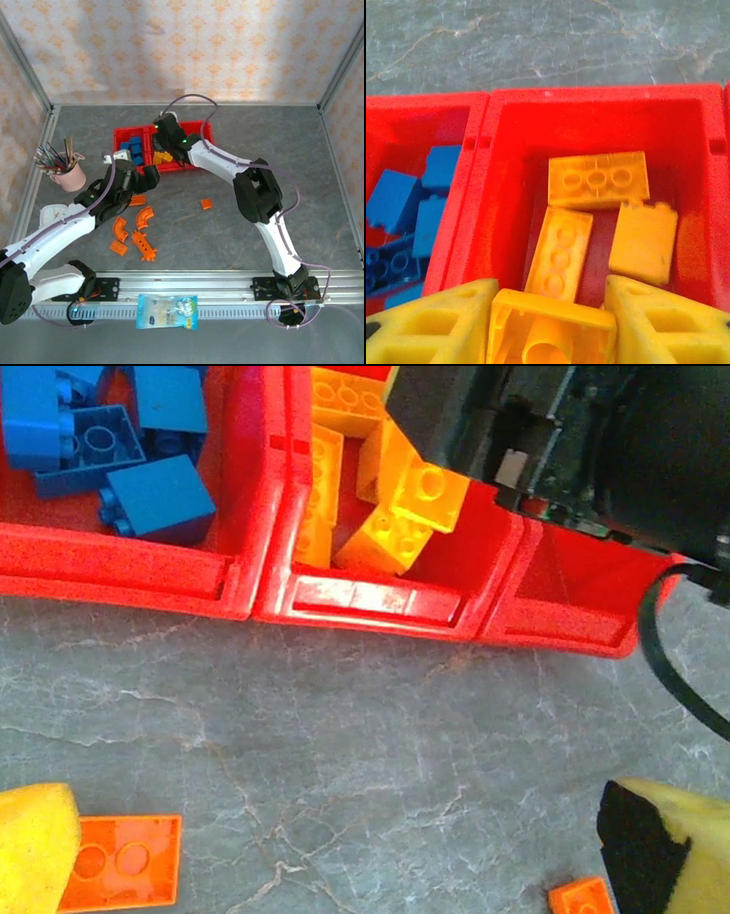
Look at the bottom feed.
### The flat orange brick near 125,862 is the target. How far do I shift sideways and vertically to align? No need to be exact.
left: 0.08m / down: 0.10m

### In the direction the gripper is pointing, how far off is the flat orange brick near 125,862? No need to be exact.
about 0.07m

